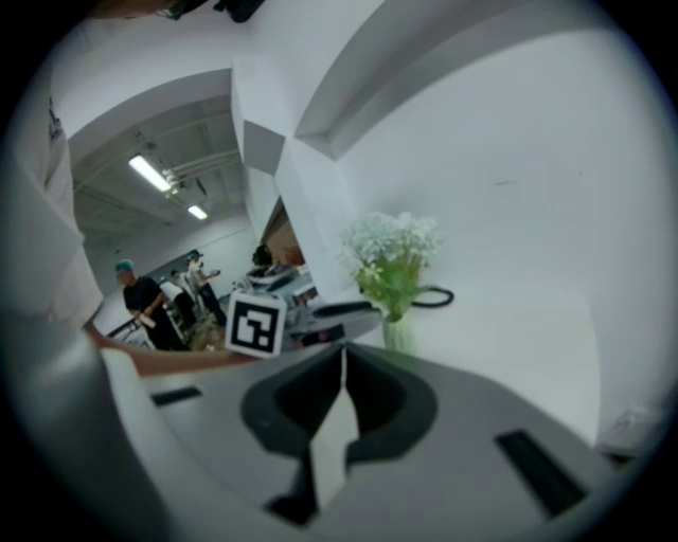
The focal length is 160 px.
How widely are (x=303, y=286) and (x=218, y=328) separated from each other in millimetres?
2936

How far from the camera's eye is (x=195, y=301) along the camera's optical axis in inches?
131.87

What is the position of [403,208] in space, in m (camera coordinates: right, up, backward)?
(0.202, 0.196, -0.492)

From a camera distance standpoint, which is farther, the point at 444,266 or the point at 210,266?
the point at 210,266

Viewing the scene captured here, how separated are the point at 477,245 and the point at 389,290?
32.9cm

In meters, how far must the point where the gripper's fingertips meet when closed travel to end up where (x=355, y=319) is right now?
0.096

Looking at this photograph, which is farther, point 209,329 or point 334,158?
point 209,329

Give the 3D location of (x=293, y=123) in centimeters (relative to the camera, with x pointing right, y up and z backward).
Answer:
(-19.6, 58.6, -50.4)

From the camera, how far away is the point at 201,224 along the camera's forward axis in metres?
4.214

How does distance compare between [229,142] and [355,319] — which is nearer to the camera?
[355,319]

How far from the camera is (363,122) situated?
0.442m

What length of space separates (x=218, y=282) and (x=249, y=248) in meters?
1.550

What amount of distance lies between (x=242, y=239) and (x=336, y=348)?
19.491 ft

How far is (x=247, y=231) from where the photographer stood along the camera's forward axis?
4.925 metres

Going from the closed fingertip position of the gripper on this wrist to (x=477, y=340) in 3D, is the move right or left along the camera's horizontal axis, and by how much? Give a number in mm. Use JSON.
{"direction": "right", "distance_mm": 285}

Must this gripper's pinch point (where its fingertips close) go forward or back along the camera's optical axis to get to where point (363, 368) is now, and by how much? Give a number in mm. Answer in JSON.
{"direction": "back", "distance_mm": 26}

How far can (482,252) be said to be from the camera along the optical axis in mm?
335

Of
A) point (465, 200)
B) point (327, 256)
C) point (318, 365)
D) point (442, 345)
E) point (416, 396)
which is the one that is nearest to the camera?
point (416, 396)

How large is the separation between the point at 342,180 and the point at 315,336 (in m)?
0.683

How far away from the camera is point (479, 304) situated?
0.334 metres

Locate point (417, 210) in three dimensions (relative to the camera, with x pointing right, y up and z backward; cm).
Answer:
(23.4, 17.6, -45.0)

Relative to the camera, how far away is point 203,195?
3.128m

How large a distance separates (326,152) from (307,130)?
129 mm

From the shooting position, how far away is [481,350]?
22.8 cm

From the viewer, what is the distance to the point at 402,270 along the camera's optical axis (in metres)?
0.198

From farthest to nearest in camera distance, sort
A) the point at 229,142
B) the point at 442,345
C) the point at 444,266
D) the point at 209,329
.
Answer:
the point at 209,329
the point at 229,142
the point at 444,266
the point at 442,345

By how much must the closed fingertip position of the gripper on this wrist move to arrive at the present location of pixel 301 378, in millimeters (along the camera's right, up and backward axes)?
(-12, 0, 40)
